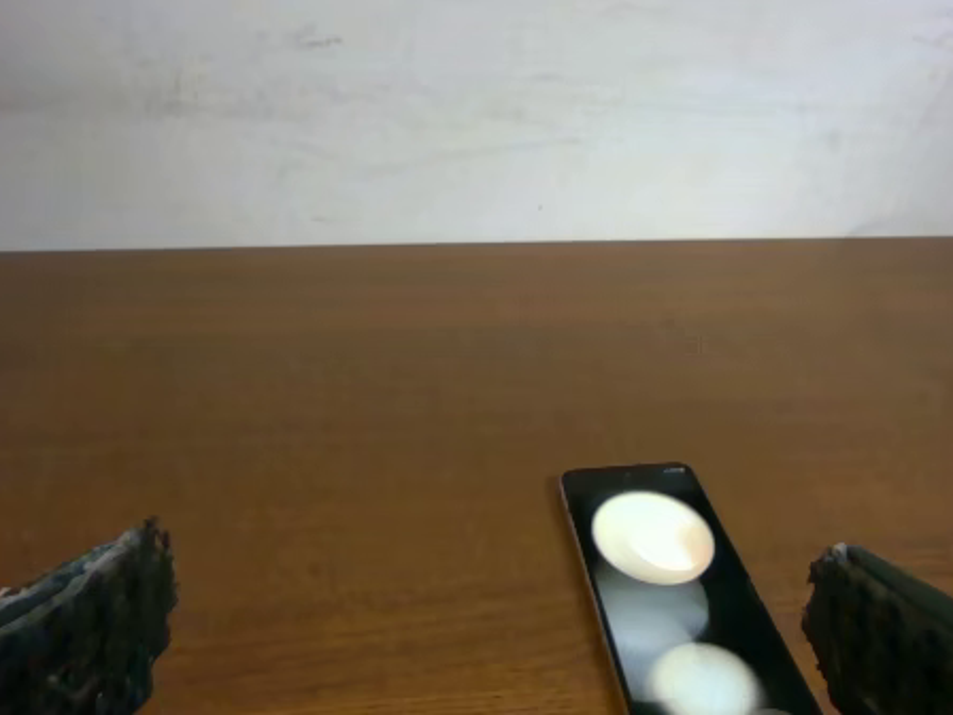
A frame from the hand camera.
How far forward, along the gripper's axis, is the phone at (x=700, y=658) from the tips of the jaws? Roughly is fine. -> 12 cm.
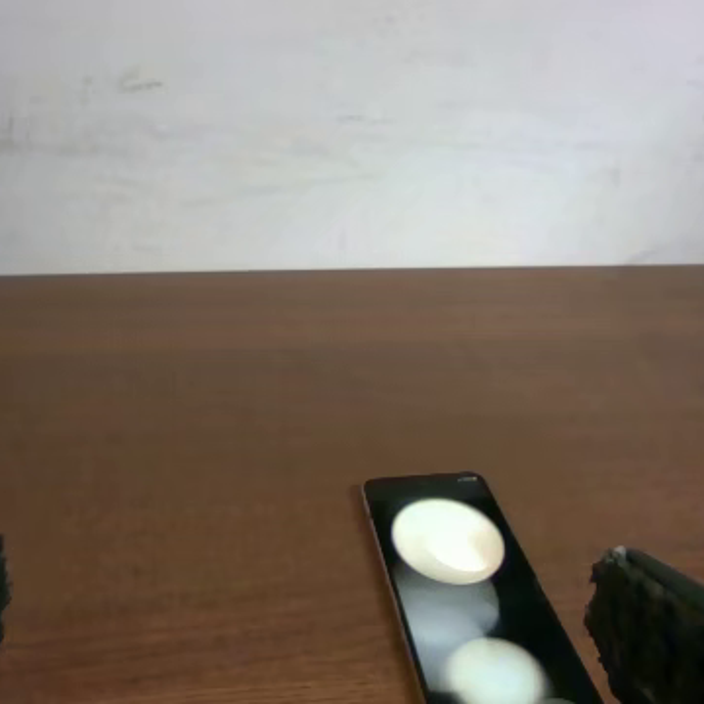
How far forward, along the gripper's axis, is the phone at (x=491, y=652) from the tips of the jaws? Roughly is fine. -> 12 cm.
